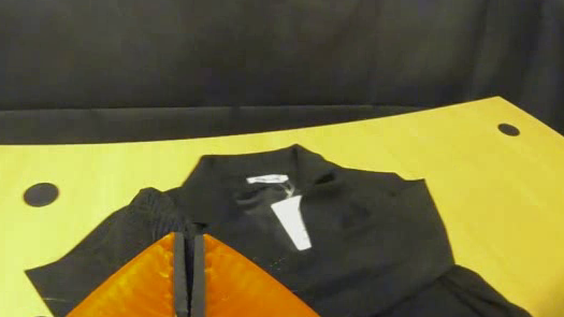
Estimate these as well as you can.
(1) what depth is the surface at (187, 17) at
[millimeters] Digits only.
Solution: 516
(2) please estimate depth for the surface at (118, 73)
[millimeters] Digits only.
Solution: 548
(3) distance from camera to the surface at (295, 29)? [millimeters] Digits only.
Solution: 575
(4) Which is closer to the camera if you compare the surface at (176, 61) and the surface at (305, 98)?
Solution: surface at (176, 61)
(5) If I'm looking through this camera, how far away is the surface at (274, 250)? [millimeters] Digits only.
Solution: 342
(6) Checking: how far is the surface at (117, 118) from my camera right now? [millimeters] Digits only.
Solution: 605
